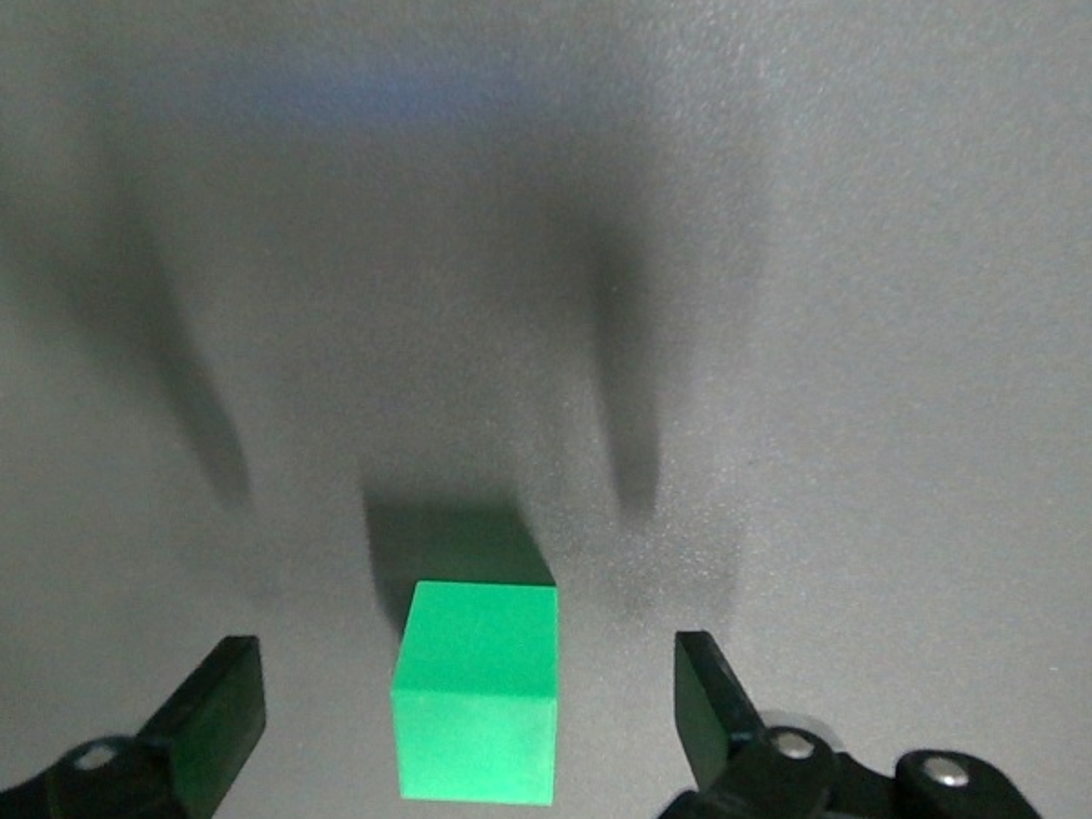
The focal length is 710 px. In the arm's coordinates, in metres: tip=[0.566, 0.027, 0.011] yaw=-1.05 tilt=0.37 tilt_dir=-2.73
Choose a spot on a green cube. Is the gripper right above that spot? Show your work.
Green cube: pixel (479, 716)
Going straight down, the gripper lands at: (471, 680)
Error right in the picture ~ 0.003 m
Error up in the picture ~ 0.006 m (measured parallel to the ground, though from here the point appears below the landing spot)
Picture right, in the arm's axes = (cos(yaw), sin(yaw)) = (cos(-1.05), sin(-1.05)) = (0.498, -0.867)
Picture up, in the arm's axes = (-sin(yaw), cos(yaw)) = (0.867, 0.498)
Move = error right * picture right + error up * picture up = 0.003 * (0.498, -0.867) + 0.006 * (0.867, 0.498) = (0.007, 0.000) m
Goal = tip + move = (0.566, 0.027) + (0.007, 0.000) = (0.573, 0.027) m
Length of the move = sqrt(0.007**2 + 0.000**2) = 0.007 m
Lined up (within 0.02 m)? 0.007 < 0.02, so yes
